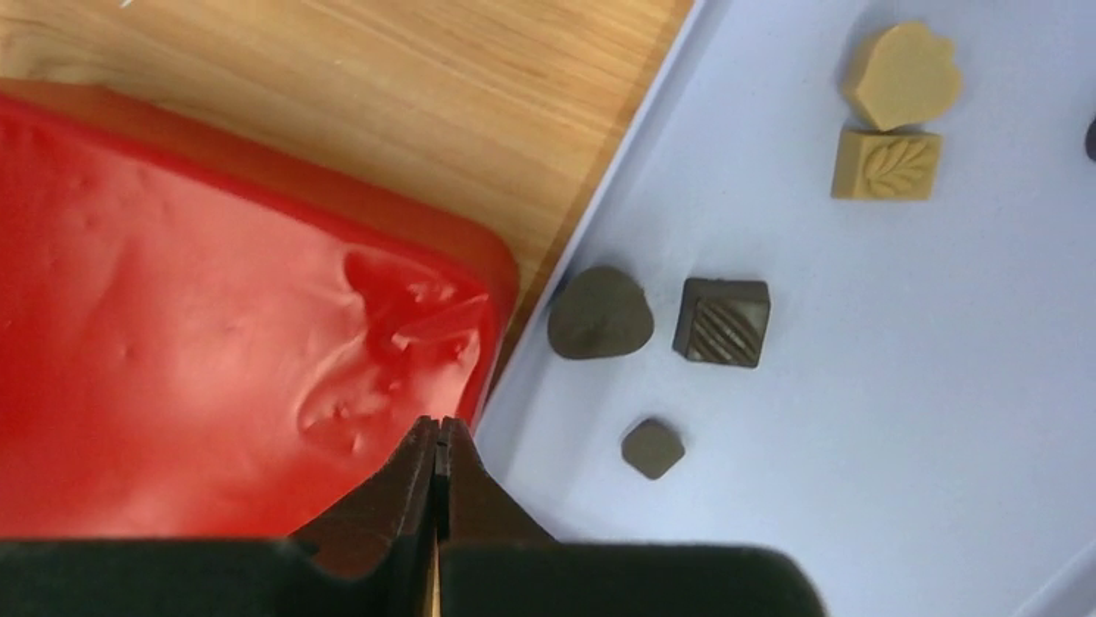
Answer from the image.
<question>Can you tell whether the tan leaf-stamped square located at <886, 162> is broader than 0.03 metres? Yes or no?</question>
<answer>No</answer>
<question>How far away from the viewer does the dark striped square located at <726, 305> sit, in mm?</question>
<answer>Approx. 199 millimetres</answer>
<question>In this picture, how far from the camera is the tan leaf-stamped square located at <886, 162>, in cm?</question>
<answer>Approx. 17.7 centimetres</answer>
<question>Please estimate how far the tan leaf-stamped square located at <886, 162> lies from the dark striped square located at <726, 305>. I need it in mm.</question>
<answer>Approx. 58 millimetres</answer>
